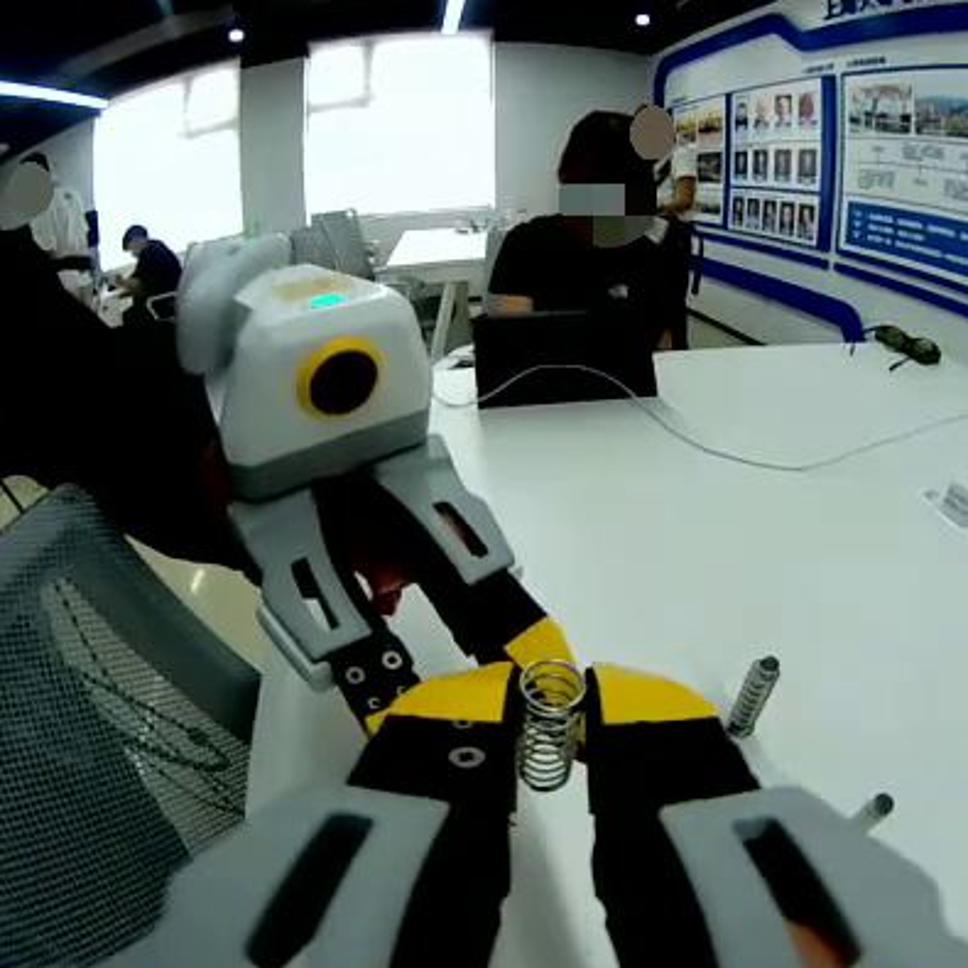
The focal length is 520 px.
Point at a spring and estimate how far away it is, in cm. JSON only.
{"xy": [555, 687], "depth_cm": 11.5}
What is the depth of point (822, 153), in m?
2.390
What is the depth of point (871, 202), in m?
2.135
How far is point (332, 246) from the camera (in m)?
2.025
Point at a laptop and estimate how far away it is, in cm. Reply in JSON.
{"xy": [608, 344], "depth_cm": 61.1}
